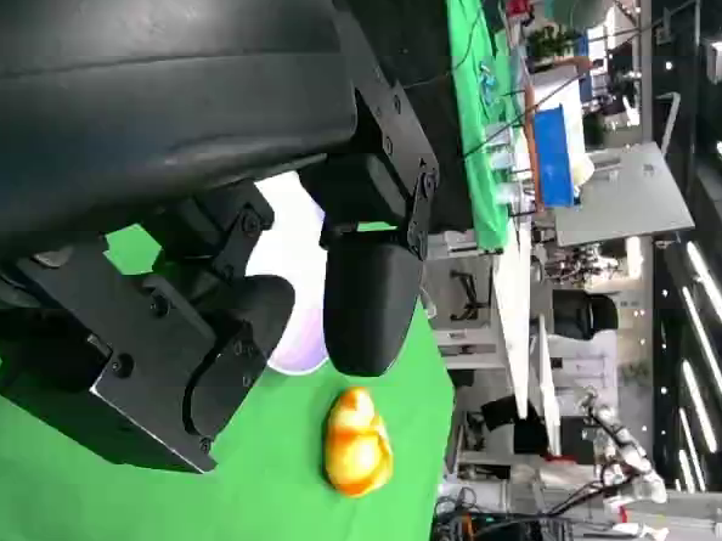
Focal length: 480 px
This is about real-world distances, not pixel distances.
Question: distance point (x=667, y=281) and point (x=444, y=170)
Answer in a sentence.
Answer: Measured in 3D, the distance from point (x=667, y=281) to point (x=444, y=170) is 461 cm.

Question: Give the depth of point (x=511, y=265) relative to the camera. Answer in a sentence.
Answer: The camera is separated from point (x=511, y=265) by 143 cm.

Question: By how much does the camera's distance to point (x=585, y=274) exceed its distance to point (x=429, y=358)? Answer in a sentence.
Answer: The distance from the camera to point (x=585, y=274) exceeds that to point (x=429, y=358) by 360 cm.

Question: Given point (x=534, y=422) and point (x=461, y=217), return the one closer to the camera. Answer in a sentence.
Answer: Between point (x=534, y=422) and point (x=461, y=217), the lens is nearest to point (x=461, y=217).

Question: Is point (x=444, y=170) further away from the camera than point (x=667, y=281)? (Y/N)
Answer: N.

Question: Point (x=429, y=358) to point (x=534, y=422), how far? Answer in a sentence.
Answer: The vector from point (x=429, y=358) to point (x=534, y=422) has a length of 273 cm.

